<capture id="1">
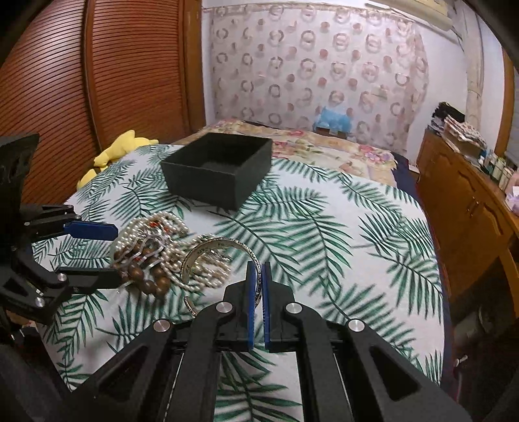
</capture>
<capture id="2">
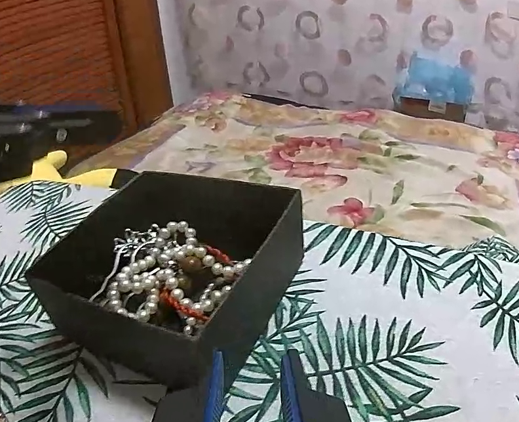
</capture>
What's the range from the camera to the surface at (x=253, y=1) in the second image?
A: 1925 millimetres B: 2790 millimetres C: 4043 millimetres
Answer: A
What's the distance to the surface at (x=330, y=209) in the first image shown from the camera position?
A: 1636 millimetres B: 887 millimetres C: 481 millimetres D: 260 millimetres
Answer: D
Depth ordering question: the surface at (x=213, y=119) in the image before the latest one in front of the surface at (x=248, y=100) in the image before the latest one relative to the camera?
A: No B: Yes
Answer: A
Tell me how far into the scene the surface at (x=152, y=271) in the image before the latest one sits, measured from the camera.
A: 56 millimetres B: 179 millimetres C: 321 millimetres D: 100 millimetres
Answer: B
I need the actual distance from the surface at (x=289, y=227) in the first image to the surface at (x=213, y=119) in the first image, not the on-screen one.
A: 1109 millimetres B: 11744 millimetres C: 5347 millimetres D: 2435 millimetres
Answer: D
